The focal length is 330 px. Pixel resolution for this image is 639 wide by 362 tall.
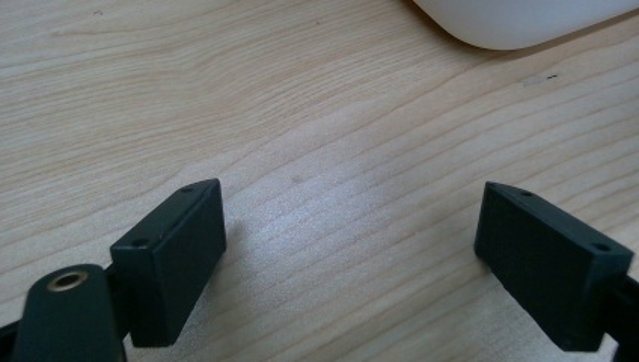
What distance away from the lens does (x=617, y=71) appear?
0.141m

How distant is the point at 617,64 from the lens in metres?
0.142

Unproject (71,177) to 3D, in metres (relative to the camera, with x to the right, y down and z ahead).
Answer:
(-0.087, -0.001, 0.114)

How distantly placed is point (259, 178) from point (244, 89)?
0.042 meters

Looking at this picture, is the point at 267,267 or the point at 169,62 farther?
the point at 169,62

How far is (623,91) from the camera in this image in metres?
0.135

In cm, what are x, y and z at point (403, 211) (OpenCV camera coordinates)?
(2.8, 1.0, 11.0)

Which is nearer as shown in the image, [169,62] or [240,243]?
[240,243]

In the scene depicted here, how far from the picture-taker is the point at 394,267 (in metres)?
0.101

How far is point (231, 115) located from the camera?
12.7 centimetres

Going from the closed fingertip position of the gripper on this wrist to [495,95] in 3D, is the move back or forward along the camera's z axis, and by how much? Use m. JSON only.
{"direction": "forward", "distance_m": 0.020}

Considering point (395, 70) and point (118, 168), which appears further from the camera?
point (395, 70)

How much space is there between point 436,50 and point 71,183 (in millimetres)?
154

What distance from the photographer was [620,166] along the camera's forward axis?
0.118 m

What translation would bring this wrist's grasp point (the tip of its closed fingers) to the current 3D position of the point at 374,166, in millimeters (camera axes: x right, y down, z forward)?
(10, -13, 4)

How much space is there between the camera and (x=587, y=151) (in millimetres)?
121

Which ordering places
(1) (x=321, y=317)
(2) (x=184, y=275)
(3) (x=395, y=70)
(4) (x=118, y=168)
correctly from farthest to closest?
(3) (x=395, y=70) > (4) (x=118, y=168) > (1) (x=321, y=317) > (2) (x=184, y=275)

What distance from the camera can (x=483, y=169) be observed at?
11.7cm

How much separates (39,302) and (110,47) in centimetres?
12.9

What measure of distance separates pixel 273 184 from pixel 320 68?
5.8 centimetres

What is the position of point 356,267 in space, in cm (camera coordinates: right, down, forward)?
(1.1, 2.7, 10.1)

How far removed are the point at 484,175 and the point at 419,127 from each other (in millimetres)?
29

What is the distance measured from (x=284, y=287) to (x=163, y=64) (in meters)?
0.108

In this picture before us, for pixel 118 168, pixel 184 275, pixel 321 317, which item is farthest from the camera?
pixel 118 168

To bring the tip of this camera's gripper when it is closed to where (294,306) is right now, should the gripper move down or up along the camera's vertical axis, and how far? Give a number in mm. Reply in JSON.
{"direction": "down", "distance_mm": 29}

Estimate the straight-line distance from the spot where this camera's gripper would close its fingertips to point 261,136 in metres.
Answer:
0.041

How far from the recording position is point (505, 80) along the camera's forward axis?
138 mm
